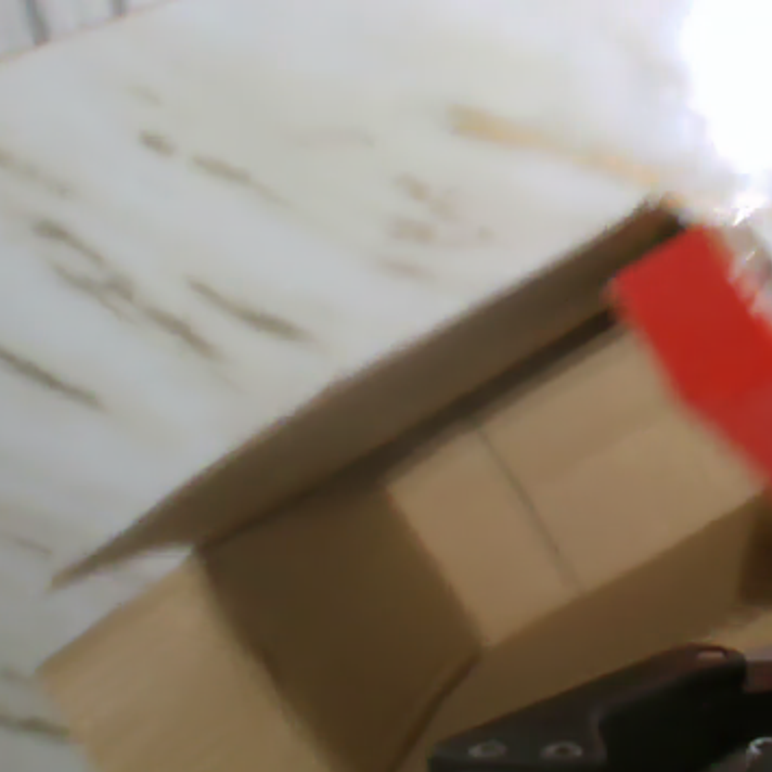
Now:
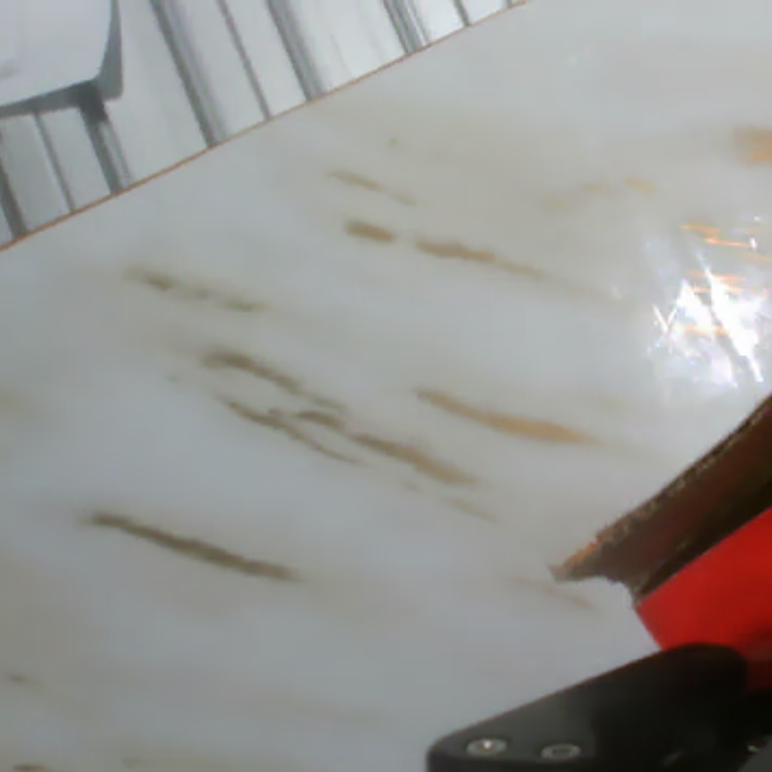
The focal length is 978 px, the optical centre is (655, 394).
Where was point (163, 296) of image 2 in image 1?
[4, 168]
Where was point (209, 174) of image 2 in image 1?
[37, 72]
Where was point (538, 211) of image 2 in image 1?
[287, 151]
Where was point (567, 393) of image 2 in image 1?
[299, 303]
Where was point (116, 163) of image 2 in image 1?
out of view
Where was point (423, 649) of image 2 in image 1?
[185, 470]
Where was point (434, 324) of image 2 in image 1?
[203, 229]
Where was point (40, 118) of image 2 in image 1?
out of view
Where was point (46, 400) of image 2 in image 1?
out of view
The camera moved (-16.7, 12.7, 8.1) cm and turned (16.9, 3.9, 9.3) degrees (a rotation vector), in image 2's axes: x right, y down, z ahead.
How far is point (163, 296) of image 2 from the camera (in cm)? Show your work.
Same point in image 1: (4, 168)
Lens distortion: small
Corrected for the turn = (4, 168) rotated by (-16.9, -3.9, -9.3) degrees = (-96, 573)
Shift in y = 573 − 296 = 277 px
Pixels from centre = 573 − 394 = 179 px
Depth = (focal length × move down − pixels from centre × move ahead) ÷ shift = (978 × 12.7 − 179 × 8.1) ÷ 277 = (12420.6 − 1449.9) ÷ 277 = 10970.7 ÷ 277 = 39.6 cm
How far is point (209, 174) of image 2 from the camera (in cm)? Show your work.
Same point in image 1: (37, 72)
Lens distortion: small
Corrected for the turn = (37, 72) rotated by (-16.9, -3.9, -9.3) degrees = (-57, 471)
Shift in y = 471 − 174 = 297 px
Pixels from centre = 471 − 394 = 77 px
Depth = (focal length × move down − pixels from centre × move ahead) ÷ shift = (978 × 12.7 − 77 × 8.1) ÷ 297 = (12420.6 − 623.7) ÷ 297 = 11796.9 ÷ 297 = 39.7 cm
